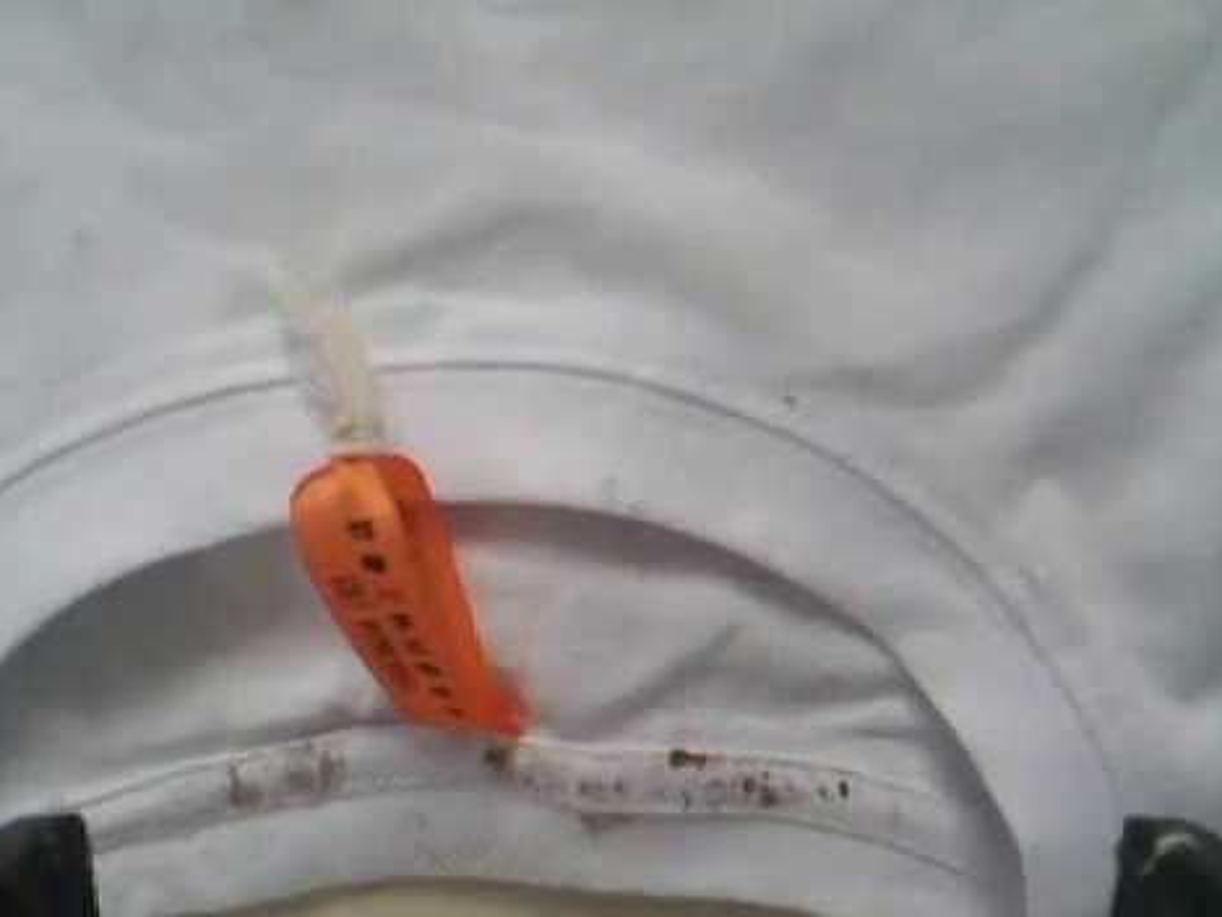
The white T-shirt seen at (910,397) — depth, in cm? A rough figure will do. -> About 17 cm.
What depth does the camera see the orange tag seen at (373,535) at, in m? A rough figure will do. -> About 0.15 m.
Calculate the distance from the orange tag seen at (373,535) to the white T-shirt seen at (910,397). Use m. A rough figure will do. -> About 0.07 m.
